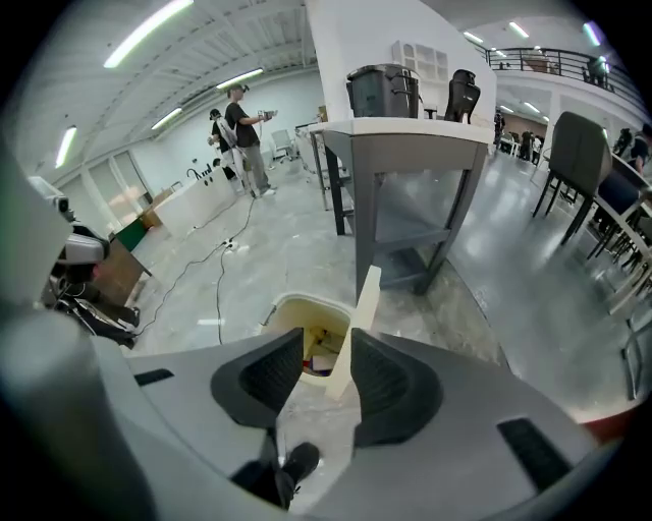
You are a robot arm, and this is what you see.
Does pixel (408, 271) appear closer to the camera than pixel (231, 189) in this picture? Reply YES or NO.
YES.

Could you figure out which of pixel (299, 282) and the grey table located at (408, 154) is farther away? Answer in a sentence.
As for pixel (299, 282) and the grey table located at (408, 154), the farther away is pixel (299, 282).

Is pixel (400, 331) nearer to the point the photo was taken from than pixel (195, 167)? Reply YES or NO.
YES.

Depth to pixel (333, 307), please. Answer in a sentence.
Pixel (333, 307) sits 42.4 cm from the camera.

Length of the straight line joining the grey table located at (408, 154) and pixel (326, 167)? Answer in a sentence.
A string stretched from the grey table located at (408, 154) to pixel (326, 167) would measure 210.4 cm.

